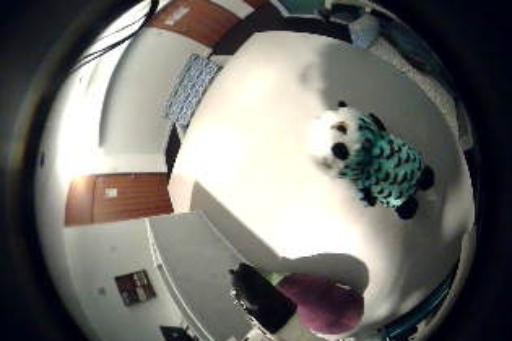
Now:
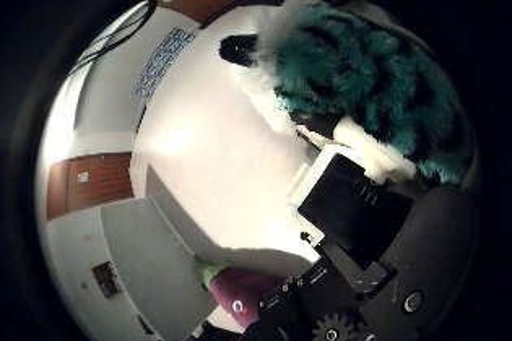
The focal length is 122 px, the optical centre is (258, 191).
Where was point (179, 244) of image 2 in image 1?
[232, 254]
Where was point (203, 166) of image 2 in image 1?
[261, 181]
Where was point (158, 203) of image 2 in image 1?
[207, 217]
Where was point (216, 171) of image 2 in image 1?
[275, 184]
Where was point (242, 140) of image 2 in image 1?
[298, 157]
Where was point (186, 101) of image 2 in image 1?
[233, 124]
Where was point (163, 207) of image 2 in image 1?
[212, 220]
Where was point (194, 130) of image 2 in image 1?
[247, 150]
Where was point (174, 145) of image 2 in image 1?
[226, 164]
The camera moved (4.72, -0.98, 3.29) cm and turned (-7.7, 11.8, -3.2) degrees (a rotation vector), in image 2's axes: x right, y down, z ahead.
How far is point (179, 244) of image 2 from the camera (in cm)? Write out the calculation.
In image 1: (232, 254)
Lens distortion: too large to triangulate
Depth ≈ 22.0 cm
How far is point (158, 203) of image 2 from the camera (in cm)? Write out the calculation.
In image 1: (207, 217)
Lens distortion: too large to triangulate
Depth ≈ 27.2 cm
